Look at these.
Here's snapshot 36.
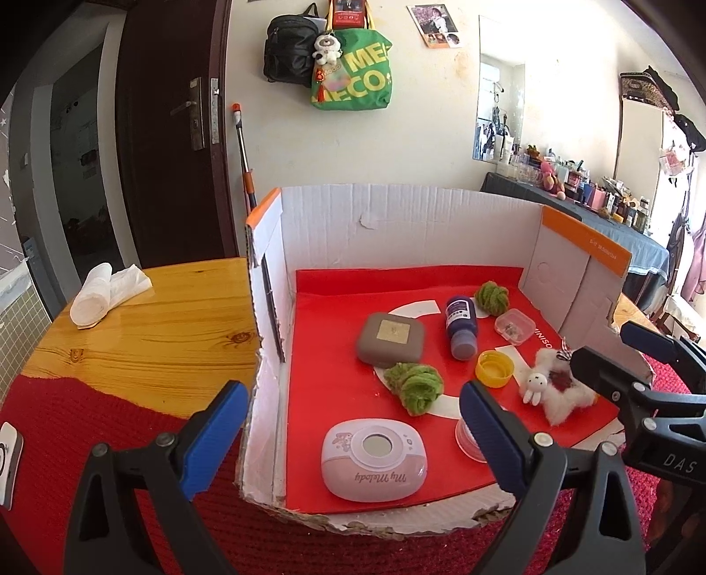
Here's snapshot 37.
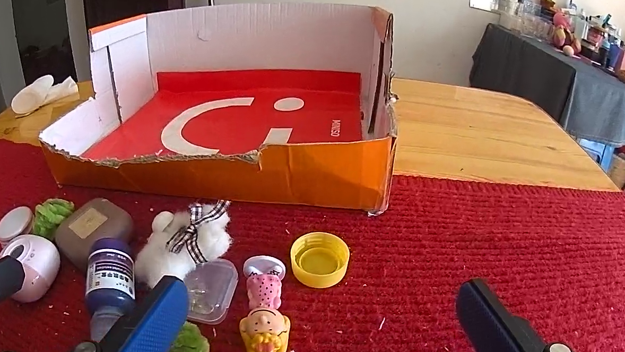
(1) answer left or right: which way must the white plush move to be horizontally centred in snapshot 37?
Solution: right
